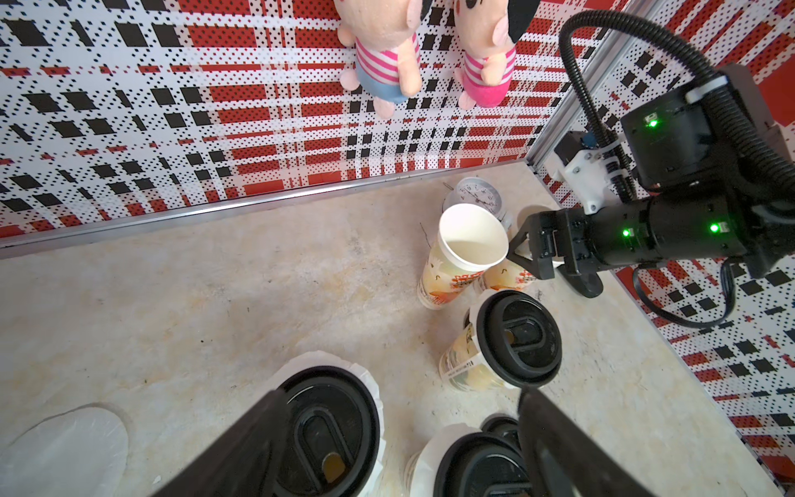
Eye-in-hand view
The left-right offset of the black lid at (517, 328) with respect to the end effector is 4.5 inches to the right.
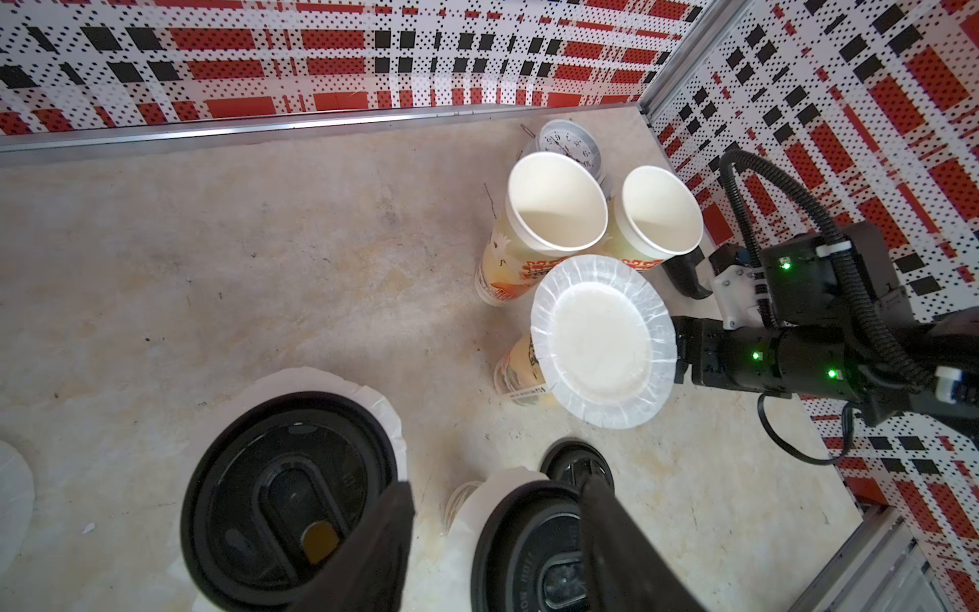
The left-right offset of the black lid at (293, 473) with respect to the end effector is 3.6 inches to the left.
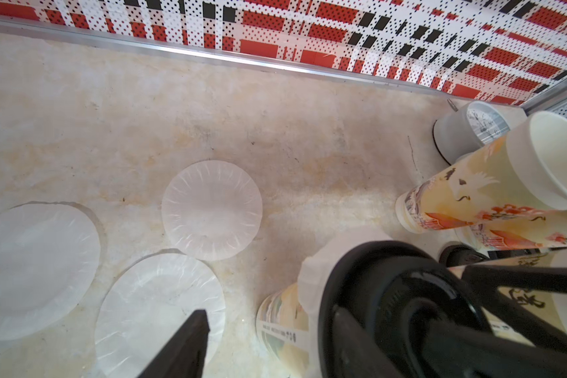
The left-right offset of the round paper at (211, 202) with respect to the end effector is 2.8 inches to the left.
